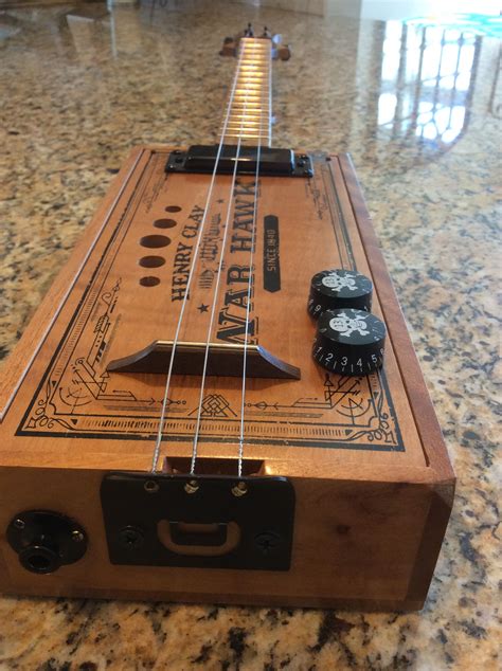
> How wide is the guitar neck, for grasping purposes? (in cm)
3.6 centimeters
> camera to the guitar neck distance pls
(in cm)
84.8 centimeters
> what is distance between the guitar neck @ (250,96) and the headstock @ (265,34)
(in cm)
23.9 centimeters
